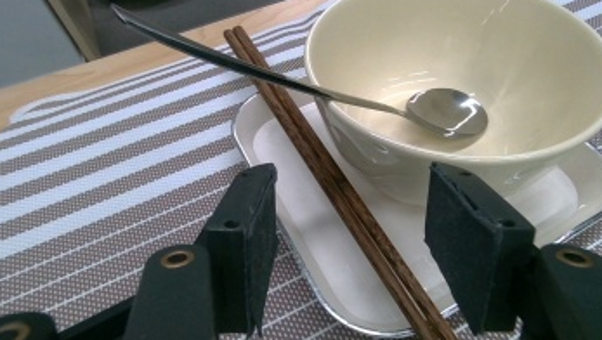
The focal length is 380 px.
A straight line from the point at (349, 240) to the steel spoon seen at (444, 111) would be 87 millimeters long.
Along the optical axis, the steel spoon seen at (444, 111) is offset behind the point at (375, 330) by 63 millimeters.
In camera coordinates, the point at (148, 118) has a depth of 240 millimeters.
